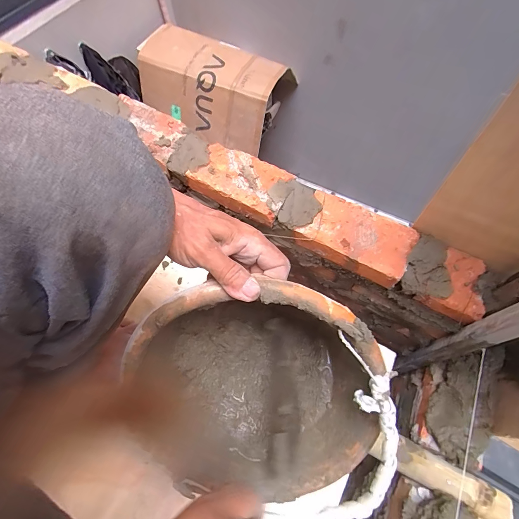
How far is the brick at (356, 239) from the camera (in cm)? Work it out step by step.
Endpoints: (296, 229), (401, 278)
Real span: about 20.5 cm
Span in pixels = sqrt((401 - 296)^2 + (278 - 229)^2) = 116 px
Focal length: about 310 px
Depth = focal length * real span / span in pixels = 310 * 20.5 / 116 = 54.8 cm
